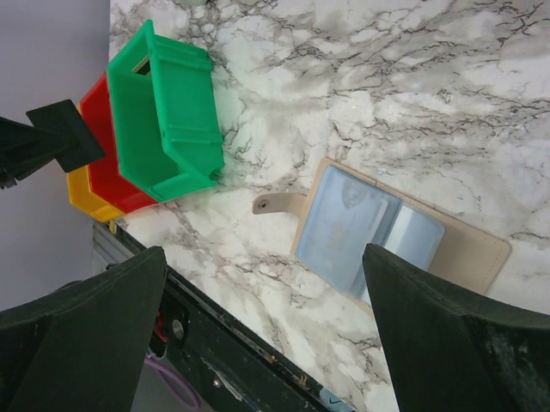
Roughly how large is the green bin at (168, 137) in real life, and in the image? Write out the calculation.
Real size ~ 18.3 cm
Edge pixels: (155, 34), (176, 197)
Size in pixels = sqrt((176 - 155)**2 + (197 - 34)**2) = 164 px
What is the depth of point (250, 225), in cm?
38.2
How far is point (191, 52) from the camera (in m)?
0.381
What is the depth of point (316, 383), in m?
0.352
